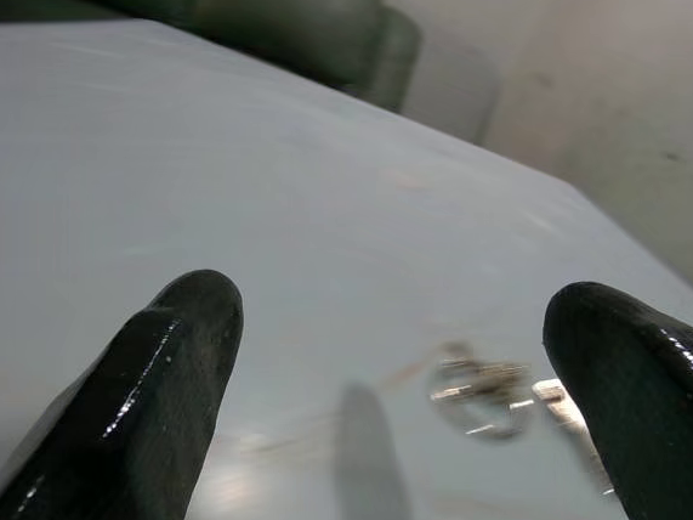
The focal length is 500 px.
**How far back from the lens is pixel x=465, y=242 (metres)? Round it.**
I'd say 0.38 metres.

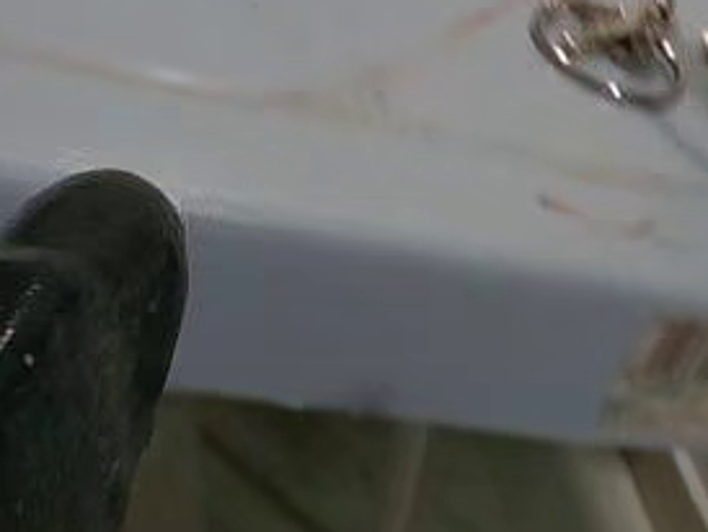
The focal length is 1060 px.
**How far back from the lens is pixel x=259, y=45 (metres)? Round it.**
I'd say 0.21 metres.

